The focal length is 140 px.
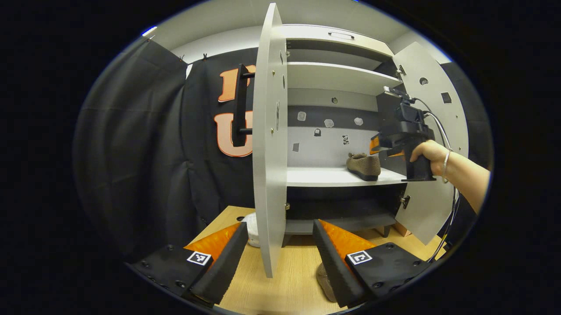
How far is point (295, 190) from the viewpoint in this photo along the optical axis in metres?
0.65

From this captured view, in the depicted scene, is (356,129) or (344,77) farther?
(356,129)

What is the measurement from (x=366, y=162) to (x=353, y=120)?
1.251 ft

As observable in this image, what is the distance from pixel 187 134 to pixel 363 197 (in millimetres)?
1274

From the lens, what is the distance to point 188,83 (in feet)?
2.84

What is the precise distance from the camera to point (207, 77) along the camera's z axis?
0.86 meters

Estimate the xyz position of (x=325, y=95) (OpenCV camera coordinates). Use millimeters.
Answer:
(243, -393, 653)

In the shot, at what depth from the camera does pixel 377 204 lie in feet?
1.72

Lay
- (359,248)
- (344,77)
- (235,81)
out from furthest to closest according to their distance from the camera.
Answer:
(235,81) → (344,77) → (359,248)

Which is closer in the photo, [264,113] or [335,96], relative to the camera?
[264,113]

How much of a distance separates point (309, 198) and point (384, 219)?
37.8 cm

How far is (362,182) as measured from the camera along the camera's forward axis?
380 mm

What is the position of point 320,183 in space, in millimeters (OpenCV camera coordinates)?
(120, 80, 402)

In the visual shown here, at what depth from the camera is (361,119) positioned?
65.5 centimetres

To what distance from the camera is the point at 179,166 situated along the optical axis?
2.753 feet

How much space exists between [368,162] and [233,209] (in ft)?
2.46

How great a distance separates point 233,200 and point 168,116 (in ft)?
2.91

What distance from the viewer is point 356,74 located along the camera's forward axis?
412 mm

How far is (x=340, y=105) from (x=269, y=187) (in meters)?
0.70

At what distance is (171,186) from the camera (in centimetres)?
76.2

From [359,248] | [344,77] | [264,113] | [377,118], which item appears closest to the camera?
[359,248]

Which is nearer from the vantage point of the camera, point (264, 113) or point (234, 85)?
point (264, 113)

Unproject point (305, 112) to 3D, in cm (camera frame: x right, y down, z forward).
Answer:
(13.2, -28.1, 68.0)
